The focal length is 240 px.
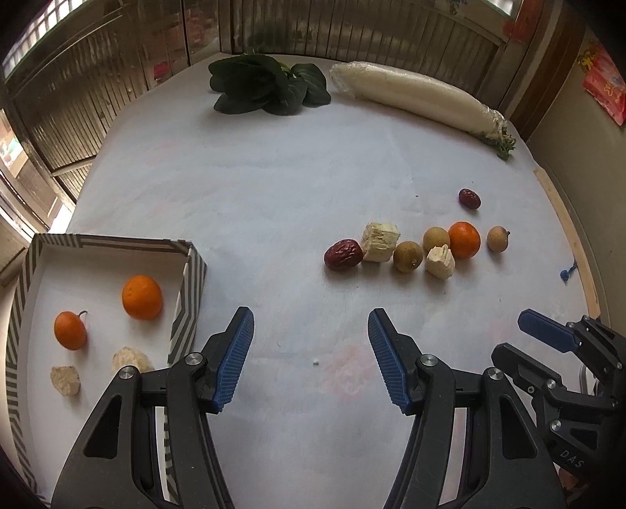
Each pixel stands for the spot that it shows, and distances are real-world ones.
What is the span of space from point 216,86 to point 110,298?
0.322m

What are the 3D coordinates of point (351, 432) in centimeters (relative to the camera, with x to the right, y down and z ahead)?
(2.7, 11.6, 12.6)

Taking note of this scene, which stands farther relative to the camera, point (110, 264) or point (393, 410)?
point (110, 264)

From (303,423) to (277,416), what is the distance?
17mm

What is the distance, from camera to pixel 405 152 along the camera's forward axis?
25.3cm

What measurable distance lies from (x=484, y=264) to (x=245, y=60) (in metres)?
0.363

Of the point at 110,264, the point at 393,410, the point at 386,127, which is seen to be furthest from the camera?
the point at 386,127

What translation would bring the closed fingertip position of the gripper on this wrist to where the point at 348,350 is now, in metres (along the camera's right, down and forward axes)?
(0.026, 0.029, 0.022)

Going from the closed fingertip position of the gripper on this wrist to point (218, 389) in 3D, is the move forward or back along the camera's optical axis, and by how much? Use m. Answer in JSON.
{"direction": "back", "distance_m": 0.064}

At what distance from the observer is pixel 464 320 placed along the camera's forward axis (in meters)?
0.167

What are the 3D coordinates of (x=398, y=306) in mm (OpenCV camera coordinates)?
(66, 38, 169)

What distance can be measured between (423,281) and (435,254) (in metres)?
0.024

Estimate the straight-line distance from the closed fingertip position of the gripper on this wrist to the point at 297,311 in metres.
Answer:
0.033

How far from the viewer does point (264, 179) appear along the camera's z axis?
213mm

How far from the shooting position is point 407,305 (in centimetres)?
17.0

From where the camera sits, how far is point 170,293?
0.155 meters

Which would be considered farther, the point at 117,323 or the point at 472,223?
the point at 472,223

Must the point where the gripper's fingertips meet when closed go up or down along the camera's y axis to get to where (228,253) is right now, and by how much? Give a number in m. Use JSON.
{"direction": "up", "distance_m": 0.037}

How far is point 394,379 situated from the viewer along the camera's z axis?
0.076m

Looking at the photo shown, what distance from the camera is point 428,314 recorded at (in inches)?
6.61

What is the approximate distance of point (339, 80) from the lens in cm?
27.7

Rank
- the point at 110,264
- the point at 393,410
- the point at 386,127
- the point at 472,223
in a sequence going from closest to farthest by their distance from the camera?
the point at 393,410 < the point at 110,264 < the point at 472,223 < the point at 386,127

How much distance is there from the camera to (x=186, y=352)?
5.06 inches

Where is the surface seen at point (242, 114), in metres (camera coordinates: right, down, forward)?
(-0.087, -0.182, 0.263)

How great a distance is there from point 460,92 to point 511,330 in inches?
13.30

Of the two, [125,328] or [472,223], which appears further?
[472,223]

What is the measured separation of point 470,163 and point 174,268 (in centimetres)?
37.3
